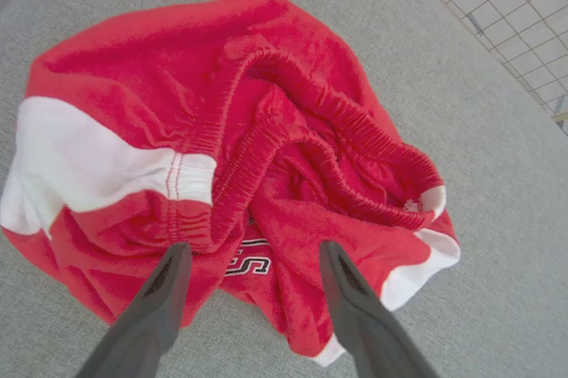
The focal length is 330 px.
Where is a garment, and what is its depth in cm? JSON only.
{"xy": [206, 135], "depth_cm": 13.3}
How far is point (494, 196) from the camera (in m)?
0.245
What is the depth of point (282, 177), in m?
0.161
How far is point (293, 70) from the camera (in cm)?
15.0
